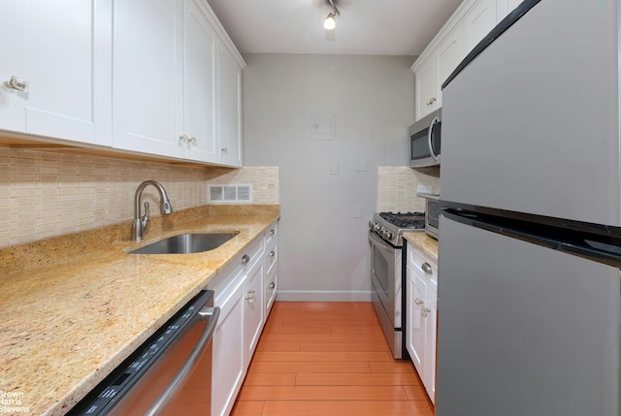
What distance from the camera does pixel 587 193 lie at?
34 cm

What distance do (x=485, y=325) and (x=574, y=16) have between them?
1.80ft

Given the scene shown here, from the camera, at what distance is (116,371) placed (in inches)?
20.3

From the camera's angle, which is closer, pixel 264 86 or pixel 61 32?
pixel 61 32

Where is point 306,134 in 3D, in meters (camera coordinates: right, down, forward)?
(-0.04, -0.74, 2.62)

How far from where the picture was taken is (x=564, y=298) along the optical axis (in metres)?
0.38

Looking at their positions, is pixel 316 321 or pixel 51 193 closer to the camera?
pixel 51 193

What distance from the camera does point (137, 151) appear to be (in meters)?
1.06

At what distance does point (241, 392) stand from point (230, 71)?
2.35m

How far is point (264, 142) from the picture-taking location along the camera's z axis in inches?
103

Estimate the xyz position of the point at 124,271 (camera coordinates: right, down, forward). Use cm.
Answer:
(-66, 22, 93)

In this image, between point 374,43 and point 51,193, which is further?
point 374,43

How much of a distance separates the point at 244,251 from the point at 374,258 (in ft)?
4.84

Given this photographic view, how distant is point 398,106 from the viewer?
2.58 metres

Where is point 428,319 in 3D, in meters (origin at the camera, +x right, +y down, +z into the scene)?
(0.63, 0.60, 1.39)

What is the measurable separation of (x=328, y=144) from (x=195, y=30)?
1.44 meters

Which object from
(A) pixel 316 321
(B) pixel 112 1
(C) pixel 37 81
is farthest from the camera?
(A) pixel 316 321

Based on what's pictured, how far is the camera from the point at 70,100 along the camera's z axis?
2.51 feet

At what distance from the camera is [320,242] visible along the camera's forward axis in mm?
2682

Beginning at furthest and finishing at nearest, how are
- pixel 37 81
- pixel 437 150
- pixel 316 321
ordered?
pixel 316 321 > pixel 437 150 > pixel 37 81

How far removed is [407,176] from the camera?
103 inches

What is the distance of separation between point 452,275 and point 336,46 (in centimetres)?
243

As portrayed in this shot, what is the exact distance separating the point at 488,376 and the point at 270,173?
7.69 feet
